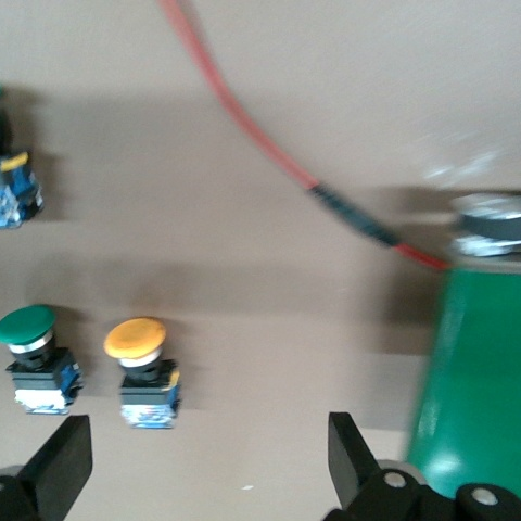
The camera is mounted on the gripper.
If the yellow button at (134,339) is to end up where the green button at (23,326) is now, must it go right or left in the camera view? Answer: Left.
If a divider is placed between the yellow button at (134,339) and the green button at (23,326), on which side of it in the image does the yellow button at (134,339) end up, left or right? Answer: Right.
